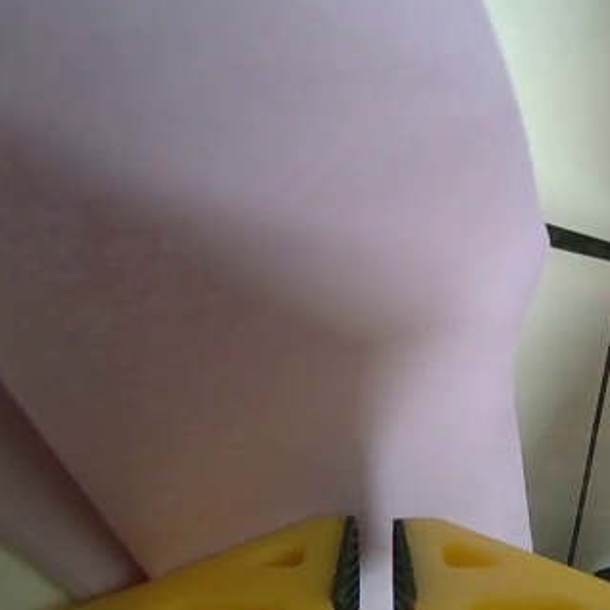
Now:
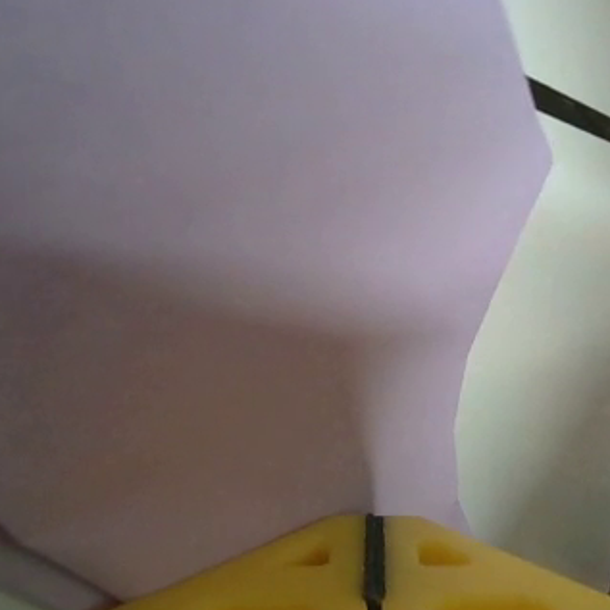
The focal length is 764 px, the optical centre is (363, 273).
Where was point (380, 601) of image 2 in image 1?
on the gripper
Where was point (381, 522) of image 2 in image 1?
on the gripper
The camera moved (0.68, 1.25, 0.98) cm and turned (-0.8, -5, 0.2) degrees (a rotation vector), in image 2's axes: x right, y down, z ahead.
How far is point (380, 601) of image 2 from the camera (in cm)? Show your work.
In image 1: it moves with the camera, so can't triangulate
Depth ≈ 7.1 cm
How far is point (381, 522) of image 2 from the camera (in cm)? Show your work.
In image 1: it moves with the camera, so can't triangulate
Depth ≈ 8.6 cm
